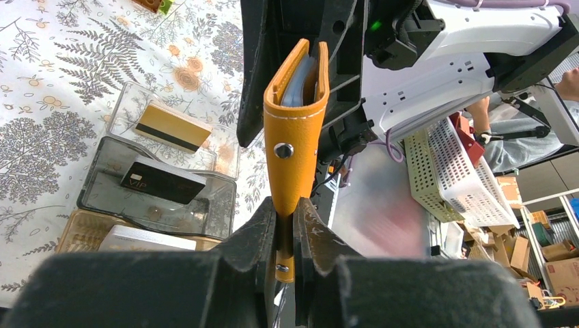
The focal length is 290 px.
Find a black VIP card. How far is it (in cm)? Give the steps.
Pixel: (163, 179)
Opposite edges: (128, 170), (199, 192)
Apparent size = sqrt((199 - 128)**2 + (192 - 170)**2) = 74 px
True size ~ 8.5 cm
Depth = focal length * true size / apparent size = 290 * 8.5 / 74 = 33.3 cm
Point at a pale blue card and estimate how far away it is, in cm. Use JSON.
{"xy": [301, 82], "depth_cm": 11.2}
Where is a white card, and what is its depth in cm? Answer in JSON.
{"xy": [140, 239], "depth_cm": 29.1}
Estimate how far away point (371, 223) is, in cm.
67.5
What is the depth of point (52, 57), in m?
0.358
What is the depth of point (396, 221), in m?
0.753
